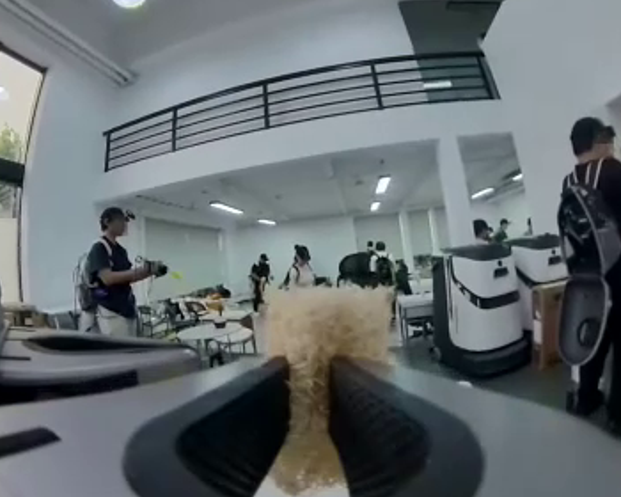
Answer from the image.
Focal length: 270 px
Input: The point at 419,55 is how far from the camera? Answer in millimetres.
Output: around 2852 millimetres
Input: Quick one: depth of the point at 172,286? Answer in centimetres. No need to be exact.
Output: around 533 centimetres
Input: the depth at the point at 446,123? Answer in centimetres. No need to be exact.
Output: around 274 centimetres
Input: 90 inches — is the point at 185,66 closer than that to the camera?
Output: no
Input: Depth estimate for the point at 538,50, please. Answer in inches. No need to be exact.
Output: around 65 inches
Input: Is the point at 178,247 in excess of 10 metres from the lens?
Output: no
